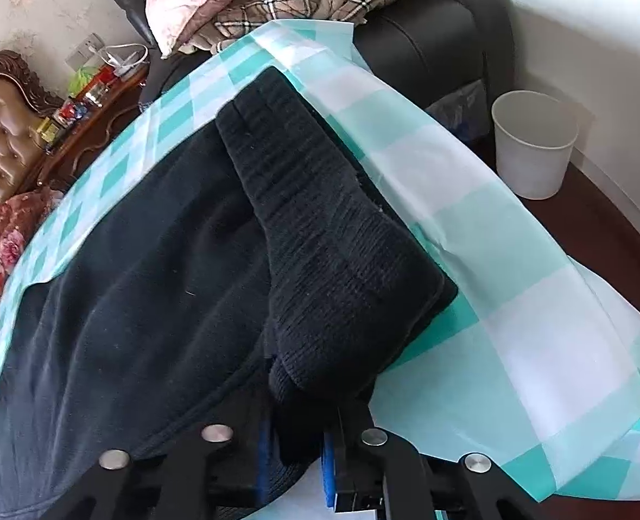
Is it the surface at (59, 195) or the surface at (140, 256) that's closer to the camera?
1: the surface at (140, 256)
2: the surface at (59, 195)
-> 1
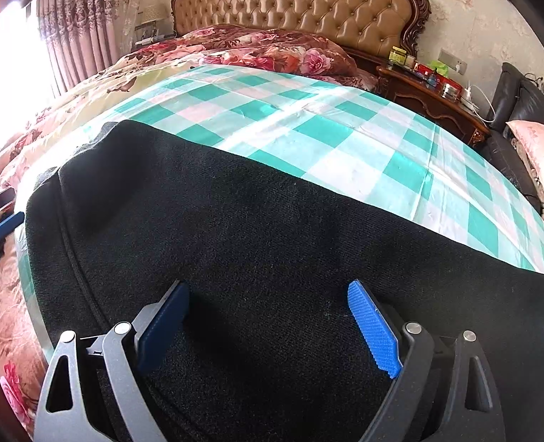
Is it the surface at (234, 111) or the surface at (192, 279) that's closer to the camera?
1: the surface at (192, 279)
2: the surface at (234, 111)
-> 1
